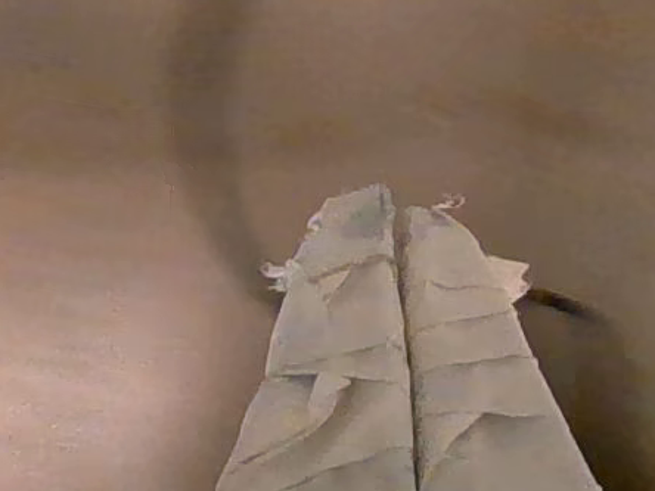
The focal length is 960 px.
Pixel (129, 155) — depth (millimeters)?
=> 521 mm
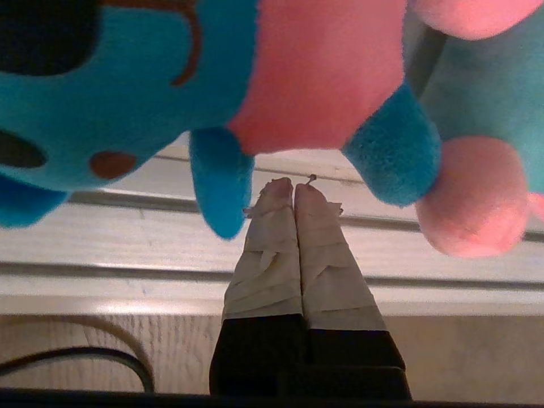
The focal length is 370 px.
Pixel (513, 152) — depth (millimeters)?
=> 148 mm
